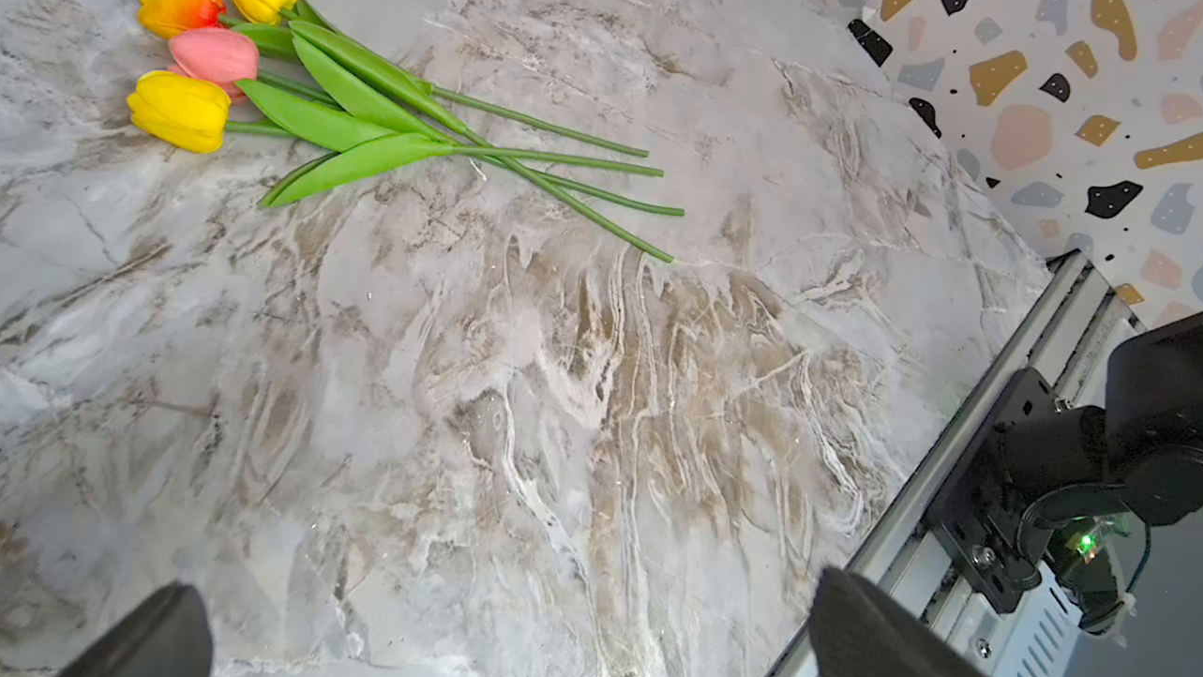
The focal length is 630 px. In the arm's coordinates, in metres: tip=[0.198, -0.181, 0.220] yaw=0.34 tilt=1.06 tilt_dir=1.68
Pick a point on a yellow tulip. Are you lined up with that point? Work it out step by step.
Yellow tulip: pixel (175, 107)
Going straight down, the gripper lands at: (322, 646)
Offset right in the picture ≈ -0.106 m
Offset up in the picture ≈ 0.211 m
Picture right, in the arm's axes = (cos(yaw), sin(yaw)) = (cos(0.34), sin(0.34)) = (0.943, 0.333)
Picture up, in the arm's axes = (-sin(yaw), cos(yaw)) = (-0.333, 0.943)
Move = offset right × picture right + offset up × picture up = -0.106 × (0.943, 0.333) + 0.211 × (-0.333, 0.943) = (-0.170, 0.164) m
New position = tip + move = (0.198, -0.181) + (-0.170, 0.164) = (0.028, -0.017) m
Length of the move = √((-0.170)² + 0.164²) = 0.236 m
Lined up (within 0.02 m)? 0.236 ≥ 0.02, so no
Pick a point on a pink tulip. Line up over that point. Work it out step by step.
Pink tulip: pixel (213, 52)
Going straight down, the gripper lands at: (322, 646)
Offset right in the picture ≈ -0.096 m
Offset up in the picture ≈ 0.243 m
Picture right, in the arm's axes = (cos(yaw), sin(yaw)) = (cos(0.34), sin(0.34)) = (0.943, 0.333)
Picture up, in the arm's axes = (-sin(yaw), cos(yaw)) = (-0.333, 0.943)
Move = offset right × picture right + offset up × picture up = -0.096 × (0.943, 0.333) + 0.243 × (-0.333, 0.943) = (-0.171, 0.197) m
New position = tip + move = (0.198, -0.181) + (-0.171, 0.197) = (0.027, 0.016) m
Length of the move = √((-0.171)² + 0.197²) = 0.261 m
Lined up to begin with (within 0.02 m)? 0.261 ≥ 0.02, so no
